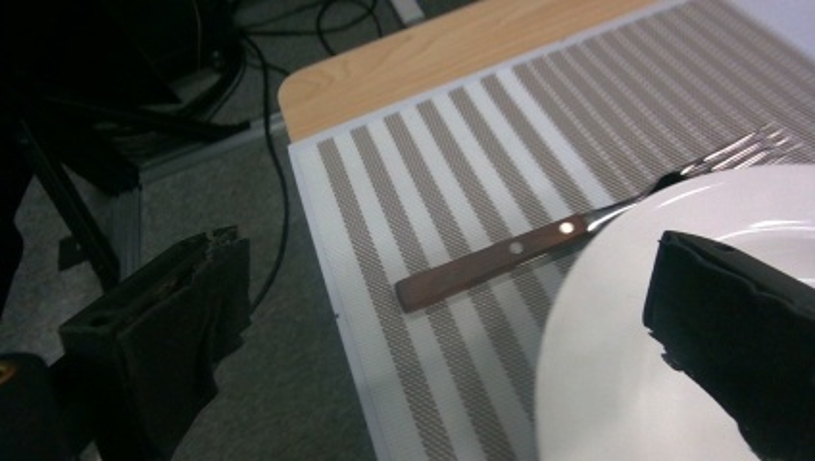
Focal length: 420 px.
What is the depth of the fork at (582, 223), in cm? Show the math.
Physical size: about 22.2 cm
Opposite edges: (400, 300), (788, 137)
Size in pixels = sqrt((788 - 400)^2 + (300 - 137)^2) = 421 px
Distance = focal length * physical size / size in pixels = 420 * 22.2 / 421 = 22.1 cm
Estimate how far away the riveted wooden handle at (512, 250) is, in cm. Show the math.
Physical size: about 9.8 cm
Opposite edges: (398, 299), (584, 221)
Size in pixels = sqrt((584 - 398)^2 + (299 - 221)^2) = 202 px
Distance = focal length * physical size / size in pixels = 420 * 9.8 / 202 = 20.4 cm
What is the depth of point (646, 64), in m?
0.258
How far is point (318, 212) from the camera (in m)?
0.242
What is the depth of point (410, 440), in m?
0.177
